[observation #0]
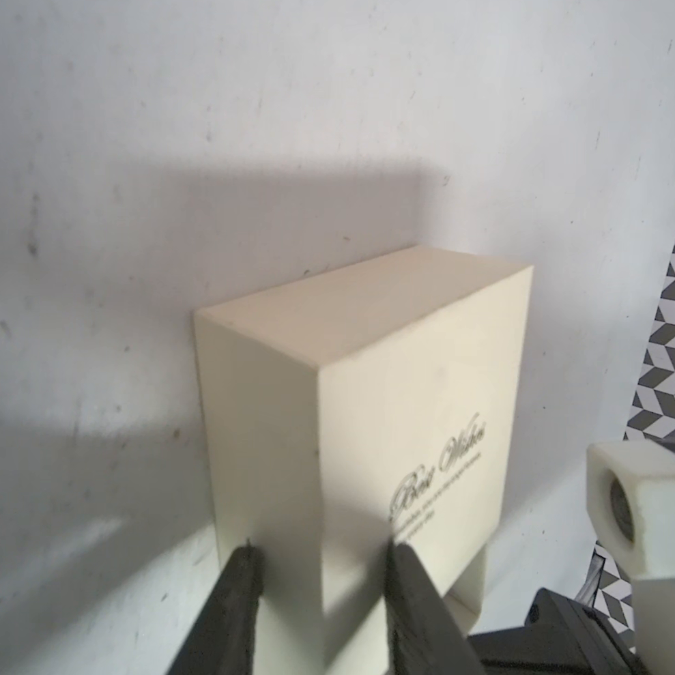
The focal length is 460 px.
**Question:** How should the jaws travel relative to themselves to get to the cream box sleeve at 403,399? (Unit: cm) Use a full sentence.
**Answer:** Relative to the jaws and in their own frame, the cream box sleeve at 403,399 is 2.1 cm right, 3.4 cm up and 0.4 cm forward.

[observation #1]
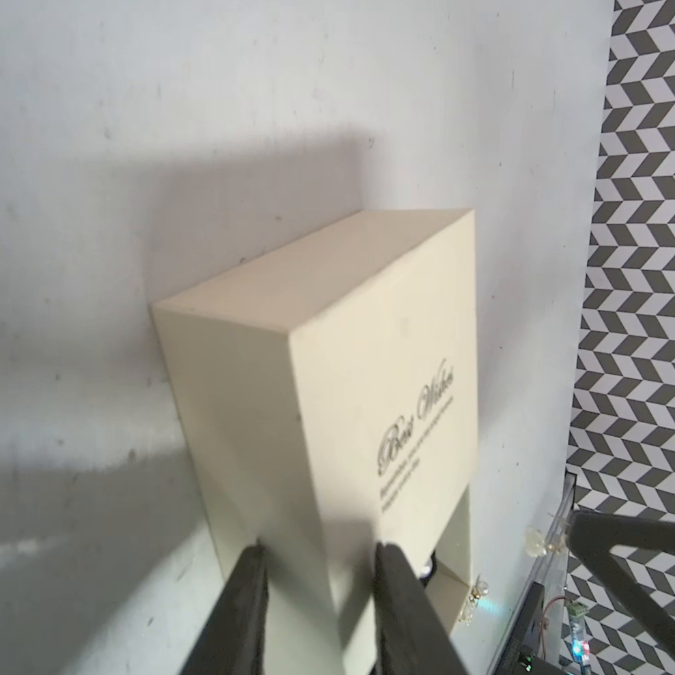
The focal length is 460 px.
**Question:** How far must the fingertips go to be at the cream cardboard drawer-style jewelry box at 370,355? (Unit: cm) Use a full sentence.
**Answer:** The straight-line distance between the gripper tips and the cream cardboard drawer-style jewelry box at 370,355 is 4.2 cm.

